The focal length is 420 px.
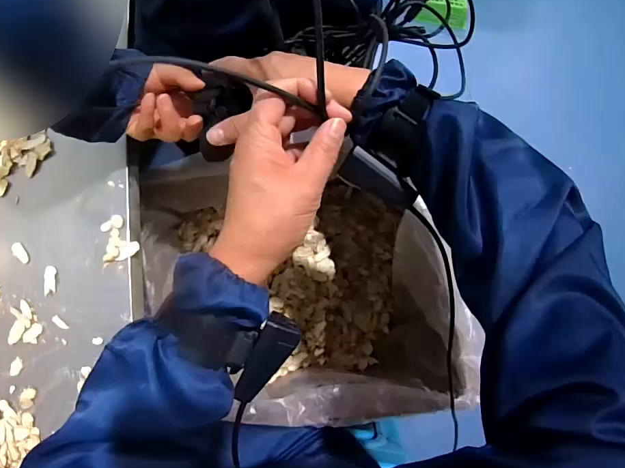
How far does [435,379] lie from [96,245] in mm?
496

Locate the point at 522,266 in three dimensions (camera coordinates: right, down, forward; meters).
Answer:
(0.148, 0.023, 0.266)

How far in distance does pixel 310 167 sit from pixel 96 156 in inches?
12.91

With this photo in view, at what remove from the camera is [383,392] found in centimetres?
50.3

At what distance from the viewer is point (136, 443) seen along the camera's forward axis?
223 mm

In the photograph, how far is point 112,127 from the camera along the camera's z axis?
1.288ft

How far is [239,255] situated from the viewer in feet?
0.888

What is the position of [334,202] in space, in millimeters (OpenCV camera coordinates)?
(47, -65, 879)

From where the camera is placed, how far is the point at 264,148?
0.895 ft

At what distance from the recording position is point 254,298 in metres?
0.268

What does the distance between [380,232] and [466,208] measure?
2.127 feet

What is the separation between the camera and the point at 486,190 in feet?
0.947

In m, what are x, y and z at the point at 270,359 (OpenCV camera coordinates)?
(-0.028, 0.091, 0.298)

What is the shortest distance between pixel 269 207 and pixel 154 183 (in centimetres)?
44.2

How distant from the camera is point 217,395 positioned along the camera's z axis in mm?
265

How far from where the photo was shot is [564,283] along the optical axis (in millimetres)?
238
